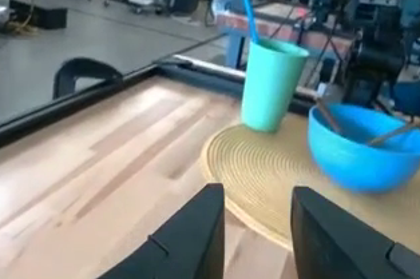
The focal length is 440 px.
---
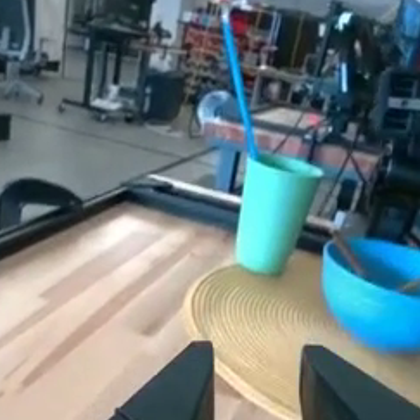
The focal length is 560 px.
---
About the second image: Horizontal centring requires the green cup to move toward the left.
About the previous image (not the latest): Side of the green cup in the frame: right.
